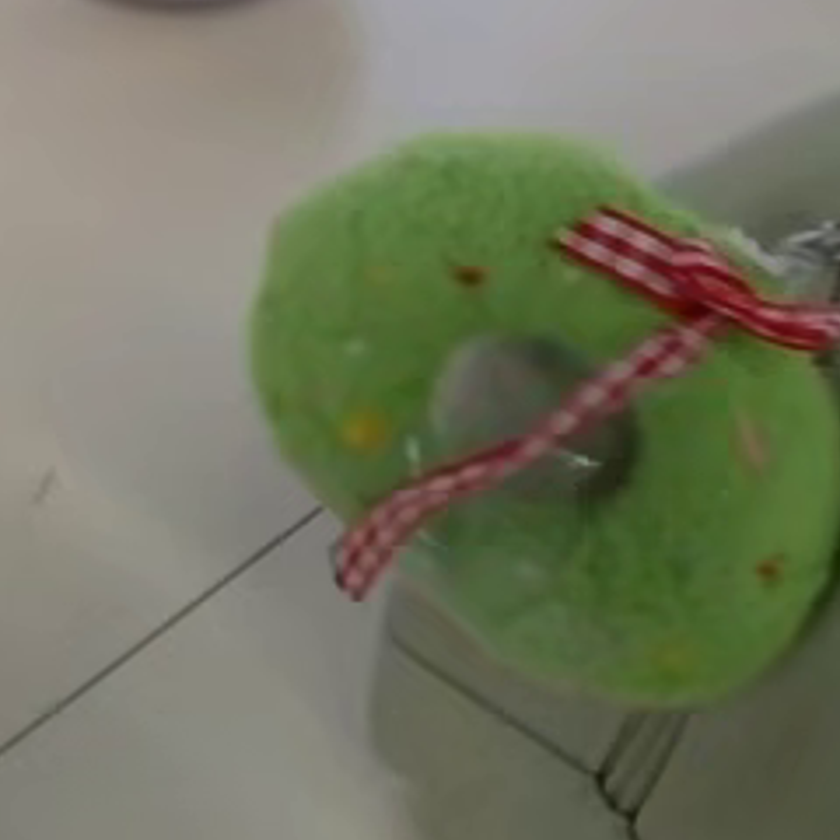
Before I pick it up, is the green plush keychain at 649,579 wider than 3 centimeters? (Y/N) Y
